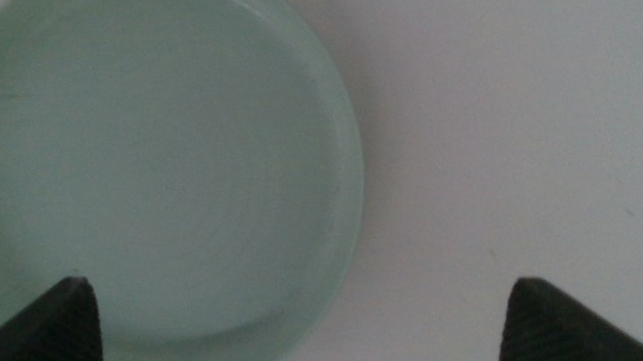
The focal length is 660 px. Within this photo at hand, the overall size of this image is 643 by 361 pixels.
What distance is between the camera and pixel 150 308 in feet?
0.976

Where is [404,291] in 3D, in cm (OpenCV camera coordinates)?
(3.4, 4.6, 28.4)

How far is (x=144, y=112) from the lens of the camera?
0.949 ft

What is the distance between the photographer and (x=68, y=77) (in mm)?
291

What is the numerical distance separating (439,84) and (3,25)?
0.643ft

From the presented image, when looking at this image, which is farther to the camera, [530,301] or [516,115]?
[516,115]

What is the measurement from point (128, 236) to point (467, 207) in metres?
0.148

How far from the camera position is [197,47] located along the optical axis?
28.3 cm

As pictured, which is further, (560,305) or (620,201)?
(620,201)

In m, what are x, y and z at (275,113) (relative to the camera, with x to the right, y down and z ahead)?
(-0.020, -0.028, 0.281)

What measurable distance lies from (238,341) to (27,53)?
161 mm

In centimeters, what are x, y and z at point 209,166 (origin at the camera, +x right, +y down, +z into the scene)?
(-4.9, -0.6, 28.8)

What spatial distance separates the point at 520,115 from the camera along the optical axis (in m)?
0.272

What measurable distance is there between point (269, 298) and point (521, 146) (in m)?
0.123

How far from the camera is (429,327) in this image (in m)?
0.285

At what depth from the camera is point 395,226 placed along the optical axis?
281mm

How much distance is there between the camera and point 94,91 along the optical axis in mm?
291

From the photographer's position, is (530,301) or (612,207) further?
(612,207)

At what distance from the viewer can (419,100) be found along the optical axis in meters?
0.275

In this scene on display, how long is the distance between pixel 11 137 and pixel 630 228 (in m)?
0.267

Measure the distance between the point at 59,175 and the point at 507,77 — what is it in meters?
0.199
